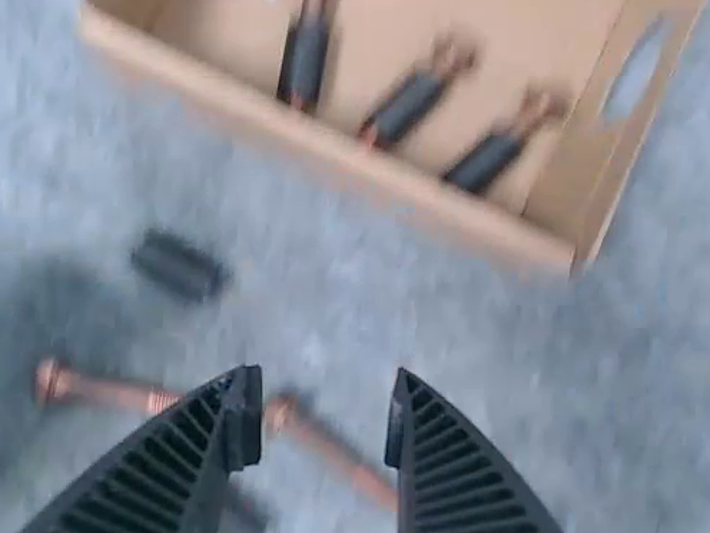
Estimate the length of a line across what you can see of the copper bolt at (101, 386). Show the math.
True size ≈ 5.4 cm
Edge pixels: (36, 380), (175, 393)
Size in the image = √((175 - 36)² + (393 - 380)²) = 140 px
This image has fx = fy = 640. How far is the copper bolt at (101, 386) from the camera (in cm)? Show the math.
Distance from the camera = focal length · true size / size in the image = 640 · 5.4 / 140 = 24.7 cm
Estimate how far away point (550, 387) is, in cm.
29.1
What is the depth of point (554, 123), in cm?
28.7
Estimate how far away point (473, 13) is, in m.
0.285
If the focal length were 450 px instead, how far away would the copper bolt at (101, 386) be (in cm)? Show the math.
Distance from the camera = focal length · true size / size in the image = 450 · 5.4 / 140 = 17.4 cm
